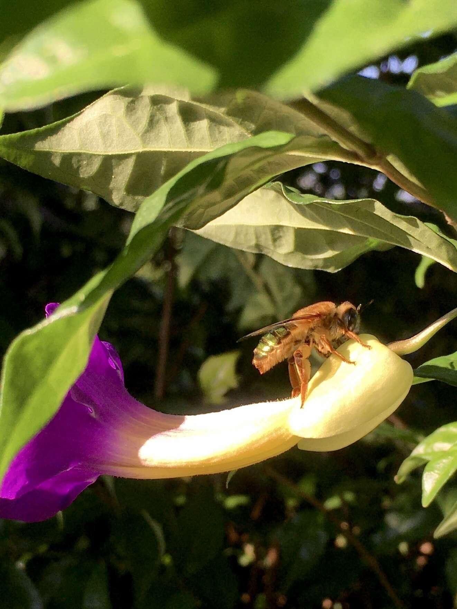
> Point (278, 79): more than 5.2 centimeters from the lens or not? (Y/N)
Y
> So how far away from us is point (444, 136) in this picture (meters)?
Roughly 0.082 meters.
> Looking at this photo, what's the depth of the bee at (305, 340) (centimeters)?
Looks like 12.5 centimeters.
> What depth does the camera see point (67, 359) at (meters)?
It's 0.080 meters away.
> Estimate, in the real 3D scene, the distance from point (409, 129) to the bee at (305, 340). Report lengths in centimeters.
That's roughly 4.8 centimeters.
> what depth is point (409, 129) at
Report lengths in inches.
It's about 3.2 inches away.
